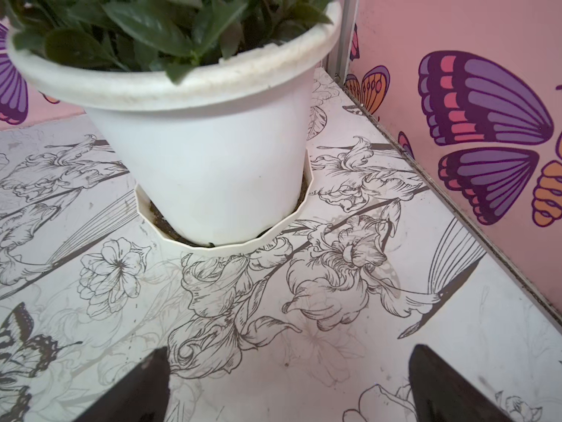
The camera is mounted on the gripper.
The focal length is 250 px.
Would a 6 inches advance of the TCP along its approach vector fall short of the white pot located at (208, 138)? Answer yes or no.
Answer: No.
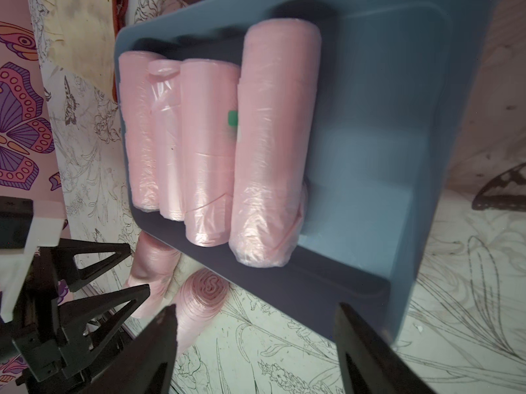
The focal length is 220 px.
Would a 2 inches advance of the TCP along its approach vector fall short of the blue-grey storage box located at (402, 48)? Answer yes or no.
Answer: Yes.
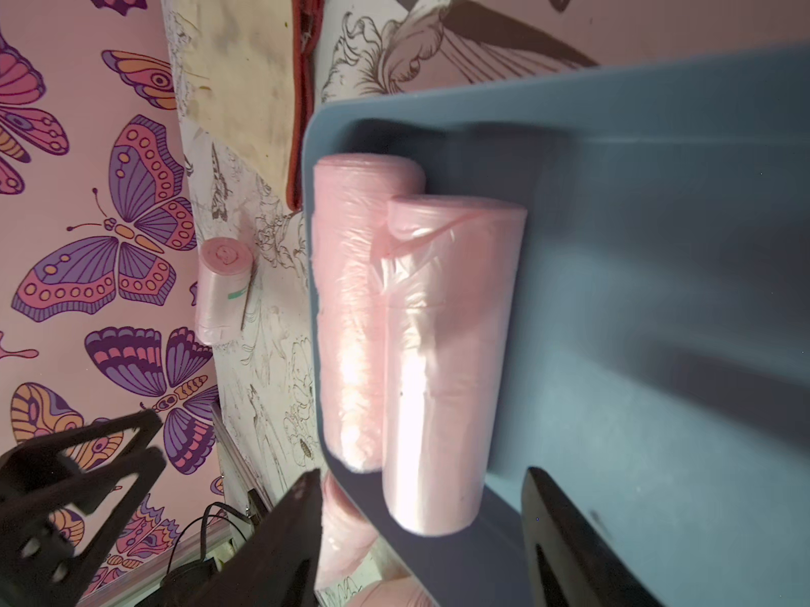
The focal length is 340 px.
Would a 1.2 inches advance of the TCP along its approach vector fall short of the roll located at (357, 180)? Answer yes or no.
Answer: Yes.
